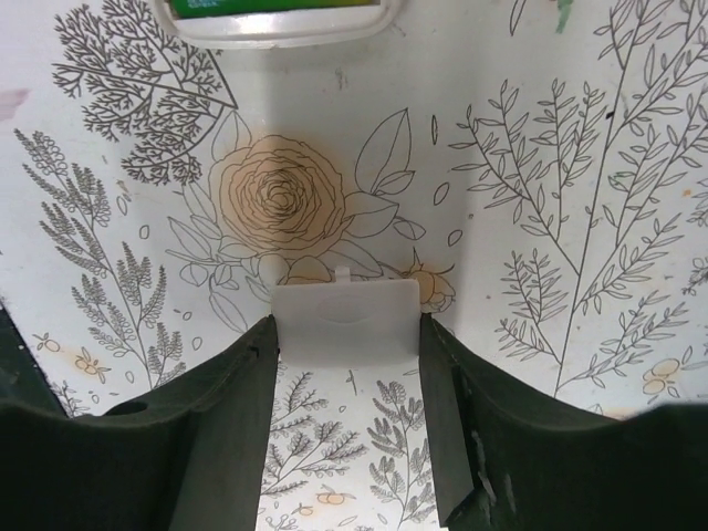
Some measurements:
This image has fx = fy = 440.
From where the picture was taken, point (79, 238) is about 140 millimeters away.
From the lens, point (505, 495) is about 62 millimeters away.
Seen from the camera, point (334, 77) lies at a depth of 111 millimeters.
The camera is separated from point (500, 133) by 117 millimeters.
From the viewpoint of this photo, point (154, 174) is 127 millimeters away.
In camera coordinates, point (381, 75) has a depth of 111 millimeters.
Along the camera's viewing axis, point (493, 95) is 112 millimeters out.
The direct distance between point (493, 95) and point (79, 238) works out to 133 millimeters.
